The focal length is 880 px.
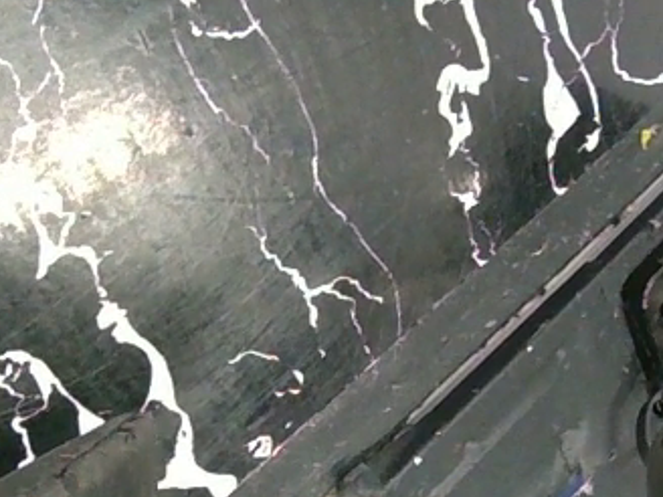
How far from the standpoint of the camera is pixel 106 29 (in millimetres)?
184

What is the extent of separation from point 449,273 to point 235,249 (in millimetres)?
70

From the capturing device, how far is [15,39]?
175 millimetres

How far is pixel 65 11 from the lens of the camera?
179mm

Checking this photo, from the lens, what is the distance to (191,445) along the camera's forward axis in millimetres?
206

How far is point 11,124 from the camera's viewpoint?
176 millimetres

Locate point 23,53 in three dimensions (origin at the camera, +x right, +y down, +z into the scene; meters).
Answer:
(-0.058, -0.036, 0.175)

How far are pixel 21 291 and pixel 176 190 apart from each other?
0.039 metres

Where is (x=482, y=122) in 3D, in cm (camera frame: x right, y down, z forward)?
(4.3, -3.5, 24.9)

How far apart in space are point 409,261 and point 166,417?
78 millimetres

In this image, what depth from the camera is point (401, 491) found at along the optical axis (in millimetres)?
253

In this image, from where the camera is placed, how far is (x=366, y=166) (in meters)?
0.226

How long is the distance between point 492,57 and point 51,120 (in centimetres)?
12.4

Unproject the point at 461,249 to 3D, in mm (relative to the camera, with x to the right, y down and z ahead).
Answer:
(38, 1, 250)

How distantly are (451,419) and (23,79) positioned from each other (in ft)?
0.504

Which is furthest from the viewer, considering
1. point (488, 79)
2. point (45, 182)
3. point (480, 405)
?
point (480, 405)

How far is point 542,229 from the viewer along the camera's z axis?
10.69 inches

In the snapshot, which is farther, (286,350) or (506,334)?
(506,334)

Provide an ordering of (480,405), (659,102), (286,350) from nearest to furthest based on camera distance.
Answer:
(286,350) < (480,405) < (659,102)

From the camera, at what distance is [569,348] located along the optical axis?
28.9cm

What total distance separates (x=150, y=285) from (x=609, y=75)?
0.541 ft

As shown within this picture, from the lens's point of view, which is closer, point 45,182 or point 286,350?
point 45,182

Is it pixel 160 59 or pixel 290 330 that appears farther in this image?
pixel 290 330
